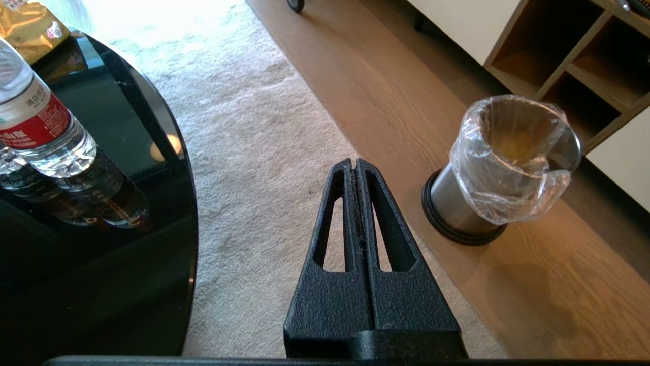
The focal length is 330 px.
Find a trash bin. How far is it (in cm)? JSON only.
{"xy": [499, 184], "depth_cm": 60.4}
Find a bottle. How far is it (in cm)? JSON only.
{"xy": [43, 132], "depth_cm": 32.2}
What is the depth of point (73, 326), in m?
0.31
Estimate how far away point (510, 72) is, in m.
0.98
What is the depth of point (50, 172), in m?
0.35
